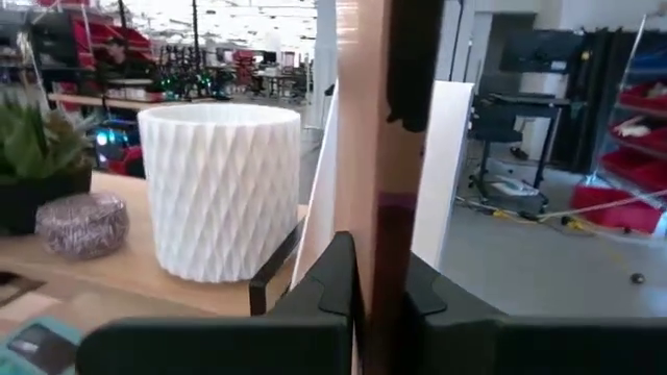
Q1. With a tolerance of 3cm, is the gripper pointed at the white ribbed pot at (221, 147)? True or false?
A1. False

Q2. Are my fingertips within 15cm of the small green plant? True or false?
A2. False

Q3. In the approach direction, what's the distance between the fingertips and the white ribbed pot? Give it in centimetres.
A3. 10.2cm

